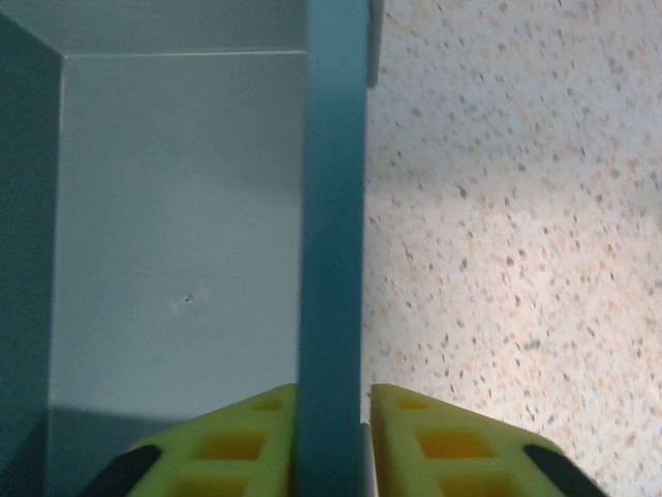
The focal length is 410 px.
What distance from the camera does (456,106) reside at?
0.181m

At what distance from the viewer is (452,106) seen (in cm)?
18.2

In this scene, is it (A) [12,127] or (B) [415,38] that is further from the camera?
(B) [415,38]

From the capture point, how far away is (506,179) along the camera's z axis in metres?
0.180

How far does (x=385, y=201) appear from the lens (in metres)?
0.182

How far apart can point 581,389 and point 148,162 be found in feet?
0.694

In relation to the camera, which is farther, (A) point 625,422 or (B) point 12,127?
(A) point 625,422

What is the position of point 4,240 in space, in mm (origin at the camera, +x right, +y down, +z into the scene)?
(-125, -5, 153)

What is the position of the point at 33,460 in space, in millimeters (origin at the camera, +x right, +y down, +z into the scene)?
(-132, 92, 177)

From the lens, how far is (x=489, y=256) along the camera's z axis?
180mm

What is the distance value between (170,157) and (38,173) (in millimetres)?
52

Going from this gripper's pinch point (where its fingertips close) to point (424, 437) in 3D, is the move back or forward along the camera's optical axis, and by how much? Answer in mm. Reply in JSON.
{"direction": "back", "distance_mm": 24}

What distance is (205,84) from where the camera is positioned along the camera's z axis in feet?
0.544

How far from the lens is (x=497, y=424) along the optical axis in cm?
7.0

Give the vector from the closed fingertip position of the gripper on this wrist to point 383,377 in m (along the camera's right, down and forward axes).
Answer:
(0.021, 0.021, 0.089)

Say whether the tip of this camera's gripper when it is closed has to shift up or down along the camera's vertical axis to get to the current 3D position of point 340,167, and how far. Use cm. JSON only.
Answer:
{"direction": "up", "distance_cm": 4.6}

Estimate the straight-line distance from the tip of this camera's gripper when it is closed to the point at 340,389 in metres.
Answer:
0.039

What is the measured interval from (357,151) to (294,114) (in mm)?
121

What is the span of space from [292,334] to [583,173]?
14.7 centimetres

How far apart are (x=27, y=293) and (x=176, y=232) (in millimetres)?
64

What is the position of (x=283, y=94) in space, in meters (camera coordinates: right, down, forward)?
(-0.020, -0.066, 0.168)

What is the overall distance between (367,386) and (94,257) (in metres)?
0.131

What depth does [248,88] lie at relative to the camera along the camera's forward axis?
6.56 inches

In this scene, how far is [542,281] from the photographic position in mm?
179
